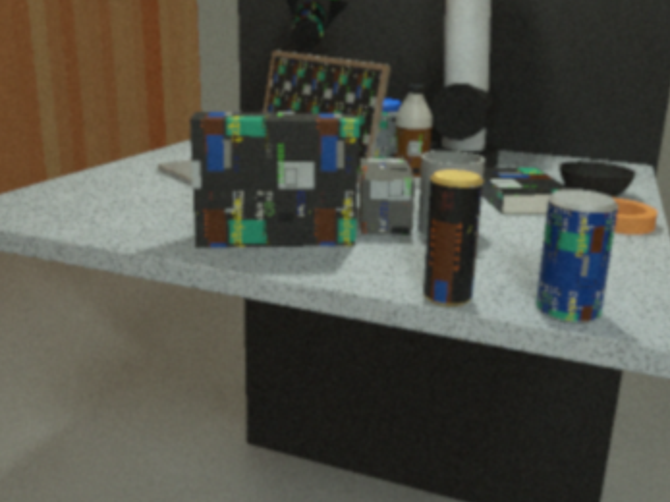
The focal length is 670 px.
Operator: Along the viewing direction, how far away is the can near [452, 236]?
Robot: The camera is 25.9 inches from the can near [452, 236].
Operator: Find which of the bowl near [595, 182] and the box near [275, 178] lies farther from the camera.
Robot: The bowl is deeper.
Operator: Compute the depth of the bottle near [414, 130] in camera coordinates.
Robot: Roughly 43.8 inches from the viewpoint.
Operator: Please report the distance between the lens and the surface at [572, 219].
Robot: Around 24.3 inches.
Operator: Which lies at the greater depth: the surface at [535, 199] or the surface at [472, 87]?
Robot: The surface at [472, 87] is deeper.
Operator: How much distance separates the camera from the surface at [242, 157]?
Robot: Looks like 31.6 inches.
